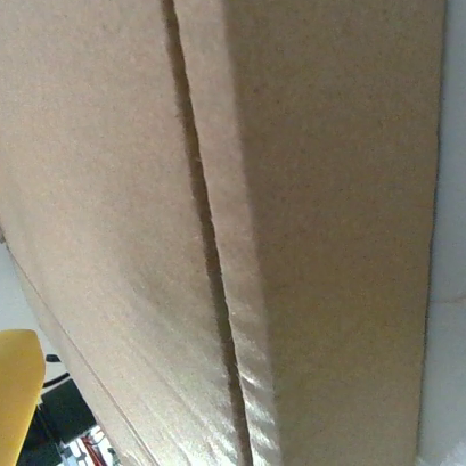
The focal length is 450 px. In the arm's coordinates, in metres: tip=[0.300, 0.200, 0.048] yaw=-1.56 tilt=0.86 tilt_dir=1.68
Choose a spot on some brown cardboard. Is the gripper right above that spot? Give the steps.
Brown cardboard: pixel (310, 21)
Going straight down, the gripper lands at: (260, 352)
Offset right in the picture ≈ 0.008 m
Offset up in the picture ≈ 0.067 m
Picture right, in the arm's axes = (cos(yaw), sin(yaw)) = (cos(-1.56), sin(-1.56)) = (0.011, -1.000)
Picture up, in the arm's axes = (-sin(yaw), cos(yaw)) = (1.000, 0.011)
Move = offset right · picture right + offset up · picture up = 0.008 · (0.011, -1.000) + 0.067 · (1.000, 0.011) = (0.067, -0.007) m
New position = tip + move = (0.300, 0.200) + (0.067, -0.007) = (0.367, 0.193) m
Length of the move = √(0.067² + (-0.007)²) = 0.067 m
Lined up (within 0.02 m)? 0.067 ≥ 0.02, so no
